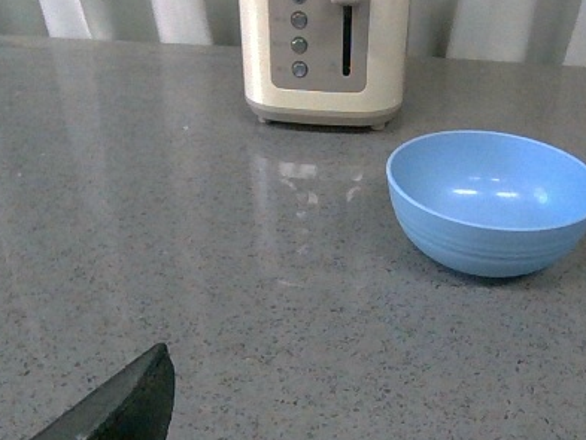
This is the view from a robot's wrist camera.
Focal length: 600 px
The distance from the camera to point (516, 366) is thirty centimetres.
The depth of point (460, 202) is forty-three centimetres.
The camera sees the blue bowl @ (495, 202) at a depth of forty-two centimetres.
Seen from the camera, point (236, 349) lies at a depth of thirty-two centimetres.
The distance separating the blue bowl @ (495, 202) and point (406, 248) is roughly eight centimetres.
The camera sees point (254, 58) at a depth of fifty-three centimetres.
